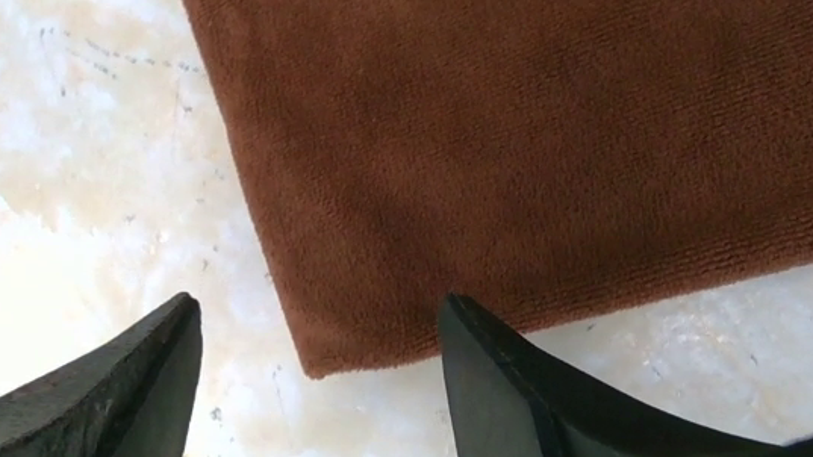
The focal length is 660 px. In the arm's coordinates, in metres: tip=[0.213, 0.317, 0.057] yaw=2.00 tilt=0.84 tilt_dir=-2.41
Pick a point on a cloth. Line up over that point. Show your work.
Cloth: pixel (597, 68)
Going straight down, the gripper lands at: (359, 284)
Error right in the picture ≈ 0.058 m
Error up in the picture ≈ 0.056 m
Picture right, in the arm's axes = (cos(yaw), sin(yaw)) = (cos(2.00), sin(2.00)) = (-0.416, 0.909)
Picture up, in the arm's axes = (-sin(yaw), cos(yaw)) = (-0.909, -0.416)
Move = error right × picture right + error up × picture up = 0.058 × (-0.416, 0.909) + 0.056 × (-0.909, -0.416) = (-0.075, 0.029) m
New position = tip + move = (0.213, 0.317) + (-0.075, 0.029) = (0.138, 0.346) m
Length of the move = √((-0.075)² + 0.029²) = 0.080 m
Lined up already (within 0.02 m)? 0.080 ≥ 0.02, so no
